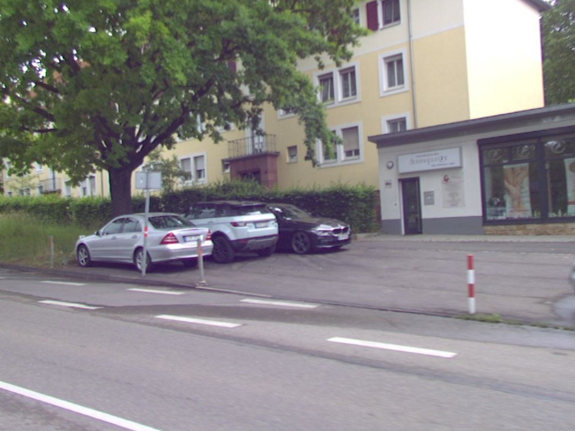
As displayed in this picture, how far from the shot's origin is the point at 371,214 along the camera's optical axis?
22.8 metres

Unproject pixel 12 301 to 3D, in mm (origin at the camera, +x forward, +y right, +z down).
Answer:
(10760, -5226, 1595)

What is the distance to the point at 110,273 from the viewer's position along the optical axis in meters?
14.7

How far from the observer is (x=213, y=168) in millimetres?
34069

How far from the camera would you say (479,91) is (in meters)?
24.6

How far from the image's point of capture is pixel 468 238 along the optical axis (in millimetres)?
20753

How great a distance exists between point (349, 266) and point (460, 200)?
27.4 feet

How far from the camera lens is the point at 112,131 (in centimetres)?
1799

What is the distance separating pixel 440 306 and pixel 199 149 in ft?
89.3

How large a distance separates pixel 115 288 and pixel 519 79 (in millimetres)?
22766

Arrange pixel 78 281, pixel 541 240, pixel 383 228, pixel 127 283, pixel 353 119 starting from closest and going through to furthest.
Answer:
1. pixel 127 283
2. pixel 78 281
3. pixel 541 240
4. pixel 383 228
5. pixel 353 119

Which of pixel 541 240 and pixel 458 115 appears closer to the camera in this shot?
pixel 541 240

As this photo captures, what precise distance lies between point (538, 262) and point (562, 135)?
6.84 metres

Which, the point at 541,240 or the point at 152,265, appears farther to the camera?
the point at 541,240

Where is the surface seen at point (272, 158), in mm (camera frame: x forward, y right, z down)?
(30434, -831, -2885)

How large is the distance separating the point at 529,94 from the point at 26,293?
1005 inches

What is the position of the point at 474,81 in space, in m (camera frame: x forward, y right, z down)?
(24.30, 7.66, -5.40)

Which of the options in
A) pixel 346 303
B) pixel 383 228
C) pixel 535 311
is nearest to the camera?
pixel 535 311

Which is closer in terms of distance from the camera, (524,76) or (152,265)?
(152,265)

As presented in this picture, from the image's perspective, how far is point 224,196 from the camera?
27.4m

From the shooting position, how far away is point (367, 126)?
27.0m

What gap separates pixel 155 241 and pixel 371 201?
11.2 m

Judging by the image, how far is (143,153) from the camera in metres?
21.2
